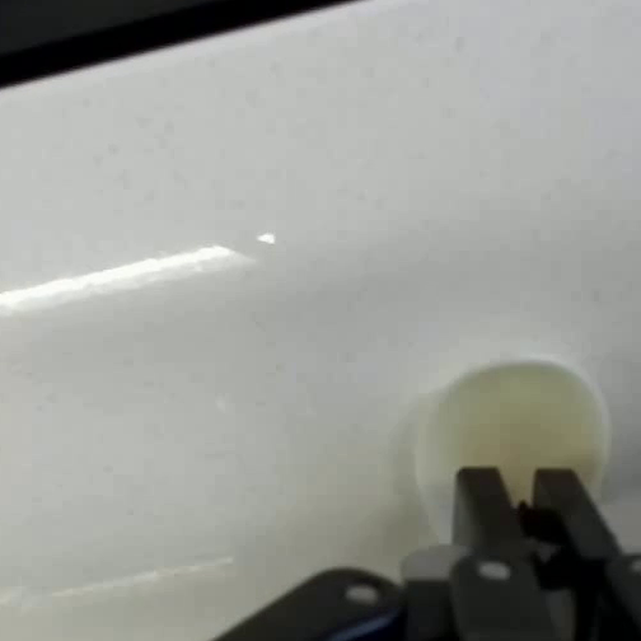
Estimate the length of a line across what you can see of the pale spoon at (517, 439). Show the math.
Physical size: about 3.7 cm
Edges: (415, 466), (607, 416)
Size in pixels = sqrt((607 - 415)^2 + (466 - 416)^2) = 198 px
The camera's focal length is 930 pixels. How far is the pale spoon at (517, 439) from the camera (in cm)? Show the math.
Distance = focal length * physical size / size in pixels = 930 * 3.7 / 198 = 17.4 cm
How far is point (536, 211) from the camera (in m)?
0.17
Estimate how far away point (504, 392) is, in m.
0.17
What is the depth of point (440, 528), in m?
0.19
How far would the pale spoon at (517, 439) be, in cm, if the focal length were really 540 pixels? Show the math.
Distance = focal length * physical size / size in pixels = 540 * 3.7 / 198 = 10.1 cm
